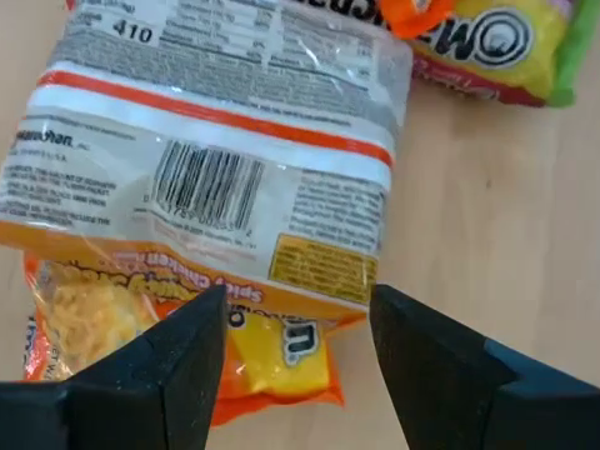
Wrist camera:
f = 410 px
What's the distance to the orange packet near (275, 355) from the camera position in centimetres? 18.3 cm
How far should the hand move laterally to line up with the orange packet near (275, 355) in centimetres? Left 0.3 cm
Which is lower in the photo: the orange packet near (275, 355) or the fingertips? The orange packet near (275, 355)
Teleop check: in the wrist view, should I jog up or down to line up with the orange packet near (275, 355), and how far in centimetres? Down 6.1 cm
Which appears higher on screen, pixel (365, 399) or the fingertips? The fingertips
